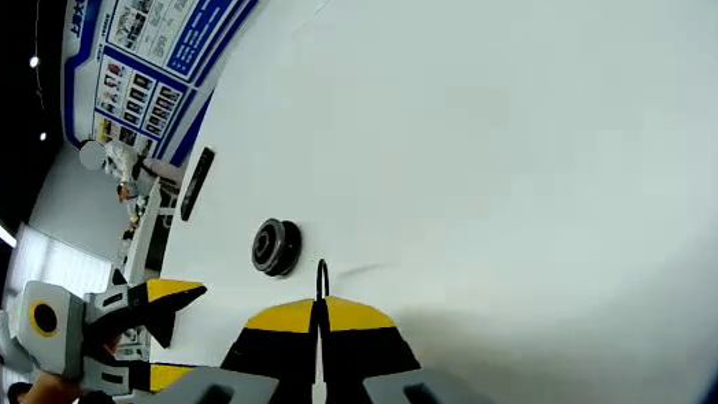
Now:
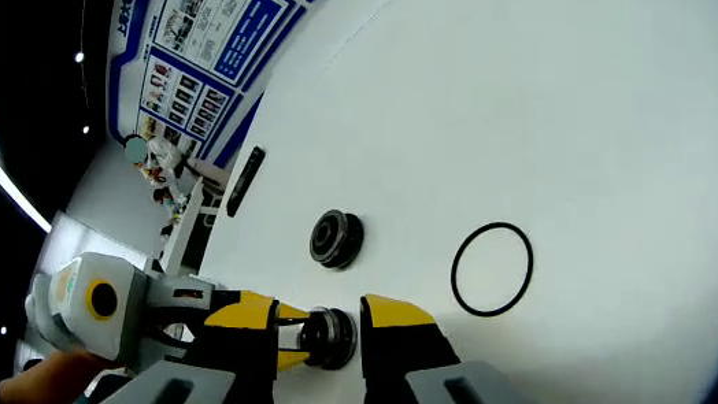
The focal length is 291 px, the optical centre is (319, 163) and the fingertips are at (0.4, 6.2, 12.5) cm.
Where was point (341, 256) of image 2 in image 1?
[281, 265]
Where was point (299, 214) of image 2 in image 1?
[244, 221]
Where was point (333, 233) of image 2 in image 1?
[271, 242]
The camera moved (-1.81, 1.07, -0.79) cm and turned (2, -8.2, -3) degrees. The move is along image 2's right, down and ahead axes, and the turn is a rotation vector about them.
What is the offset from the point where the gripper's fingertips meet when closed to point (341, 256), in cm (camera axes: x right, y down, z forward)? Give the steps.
Same point in image 1: (281, 265)
Lens distortion: too large to triangulate
Depth ≈ 19.5 cm
Right of the camera ≈ 1.6 cm
Down from the camera ≈ 6.5 cm
Offset = (right, down, depth) - fingertips = (1.6, 6.5, 19.5) - (0.4, 6.2, 12.5) = (1.2, 0.3, 7.0) cm
Between the fingers? no
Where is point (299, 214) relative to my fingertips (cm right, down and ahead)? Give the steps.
Same point in image 1: (244, 221)
Lens distortion: too large to triangulate
Depth ≈ 31.3 cm
Right of the camera = (x - centre x) * depth / focal length = (299 - 319) * 31.3 / 291 = -2.2 cm
Down from the camera = (y - centre y) * depth / focal length = (214 - 163) * 31.3 / 291 = 5.5 cm
Offset = (right, down, depth) - fingertips = (-2.2, 5.5, 31.3) - (0.4, 6.2, 12.5) = (-2.6, -0.7, 18.8) cm
Between the fingers? no
